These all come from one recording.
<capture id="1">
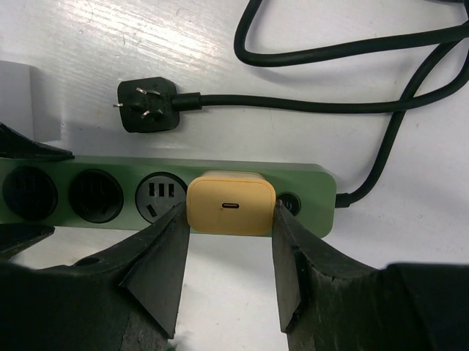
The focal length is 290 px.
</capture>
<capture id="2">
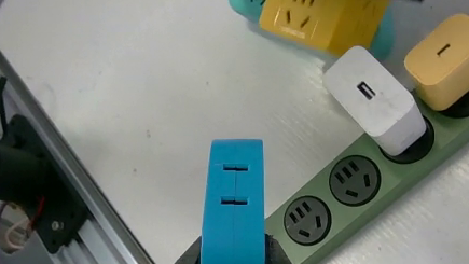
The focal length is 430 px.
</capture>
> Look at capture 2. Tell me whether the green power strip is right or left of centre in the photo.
Right
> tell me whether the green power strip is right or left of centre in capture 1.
Right
